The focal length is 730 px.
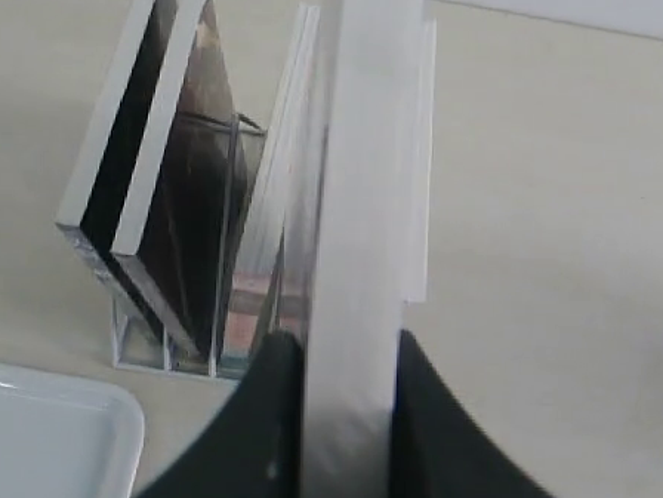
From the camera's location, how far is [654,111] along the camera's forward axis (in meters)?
0.604

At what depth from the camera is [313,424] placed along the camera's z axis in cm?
9.8

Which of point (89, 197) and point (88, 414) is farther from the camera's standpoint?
point (88, 414)

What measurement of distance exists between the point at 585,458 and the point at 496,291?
124mm

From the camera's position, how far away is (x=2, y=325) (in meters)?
0.502

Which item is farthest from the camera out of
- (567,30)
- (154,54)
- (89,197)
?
(567,30)

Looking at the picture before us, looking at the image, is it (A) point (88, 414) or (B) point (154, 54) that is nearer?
(B) point (154, 54)

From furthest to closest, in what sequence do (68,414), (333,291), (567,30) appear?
(567,30) > (68,414) > (333,291)

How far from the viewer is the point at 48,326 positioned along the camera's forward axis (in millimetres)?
504

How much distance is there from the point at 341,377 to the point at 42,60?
557 mm

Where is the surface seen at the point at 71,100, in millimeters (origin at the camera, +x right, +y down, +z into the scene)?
(-202, -116, 566)

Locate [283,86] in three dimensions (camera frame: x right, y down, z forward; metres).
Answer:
(-0.023, -0.077, 0.344)

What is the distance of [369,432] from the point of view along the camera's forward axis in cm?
9.8

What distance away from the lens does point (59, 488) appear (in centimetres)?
46.6

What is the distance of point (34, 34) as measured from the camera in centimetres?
58.6

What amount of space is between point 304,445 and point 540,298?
1.534ft

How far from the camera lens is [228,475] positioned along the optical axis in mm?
78

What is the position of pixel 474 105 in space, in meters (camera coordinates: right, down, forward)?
(0.118, -0.118, 0.593)

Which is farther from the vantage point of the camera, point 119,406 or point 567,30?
point 567,30

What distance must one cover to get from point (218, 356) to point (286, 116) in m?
0.204

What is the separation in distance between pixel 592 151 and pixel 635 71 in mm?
94

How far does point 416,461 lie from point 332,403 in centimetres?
1.9

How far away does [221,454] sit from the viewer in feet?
0.270
